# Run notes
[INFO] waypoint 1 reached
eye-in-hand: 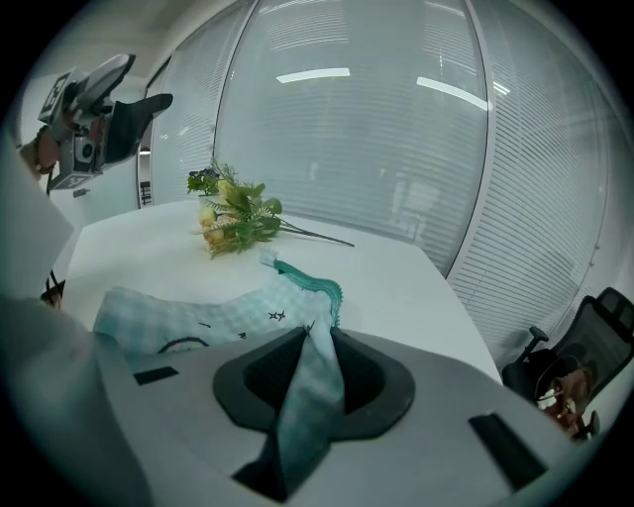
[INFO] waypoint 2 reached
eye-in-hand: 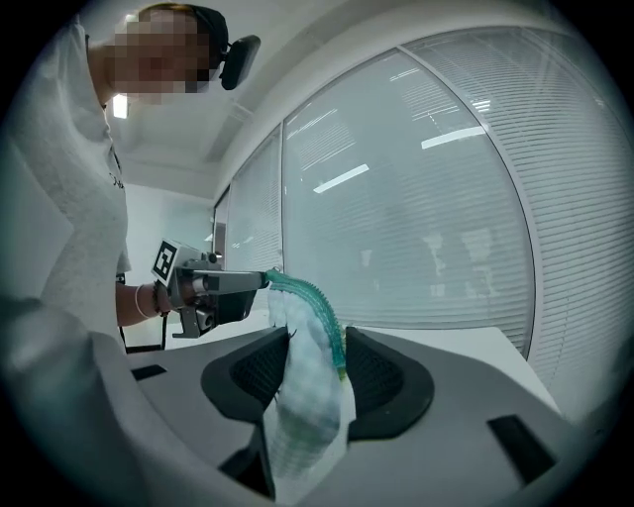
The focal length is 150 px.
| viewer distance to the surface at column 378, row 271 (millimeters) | 537 |
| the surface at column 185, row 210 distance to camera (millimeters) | 1924 |
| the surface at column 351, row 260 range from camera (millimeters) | 609 |
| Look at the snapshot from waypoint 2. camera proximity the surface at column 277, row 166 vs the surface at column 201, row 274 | surface at column 201, row 274 |
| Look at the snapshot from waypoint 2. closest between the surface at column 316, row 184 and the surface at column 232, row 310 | surface at column 232, row 310 |
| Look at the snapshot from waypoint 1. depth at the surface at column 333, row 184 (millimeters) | 469 |
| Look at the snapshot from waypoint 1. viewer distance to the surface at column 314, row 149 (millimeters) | 440 |
